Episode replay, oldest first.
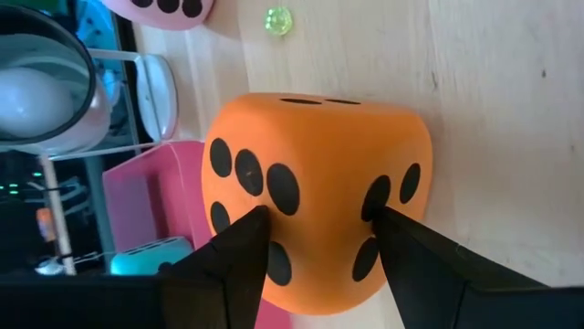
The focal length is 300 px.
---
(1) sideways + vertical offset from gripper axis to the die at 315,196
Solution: 0.004 m left and 0.016 m up
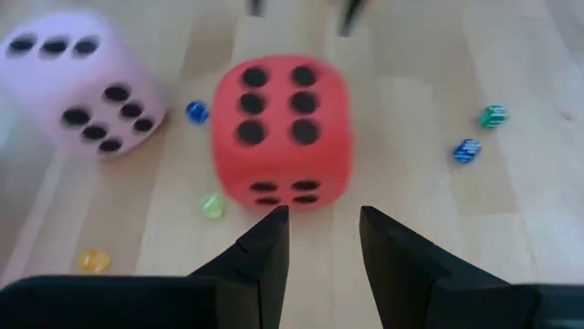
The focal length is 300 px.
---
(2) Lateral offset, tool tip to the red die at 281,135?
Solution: 0.017 m left
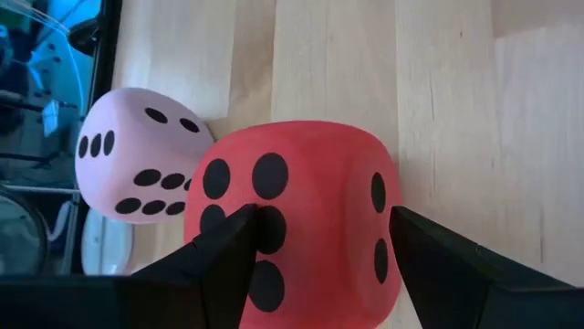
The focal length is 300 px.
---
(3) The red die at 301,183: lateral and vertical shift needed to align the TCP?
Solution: 0.008 m left and 0.018 m up
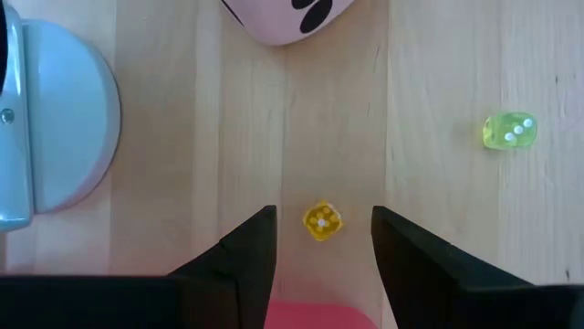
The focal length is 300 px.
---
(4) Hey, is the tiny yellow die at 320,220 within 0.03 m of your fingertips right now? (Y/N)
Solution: Y
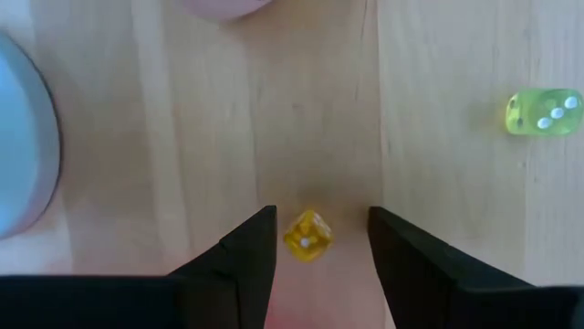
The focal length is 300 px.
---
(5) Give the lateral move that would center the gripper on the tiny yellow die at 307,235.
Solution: 0.005 m left
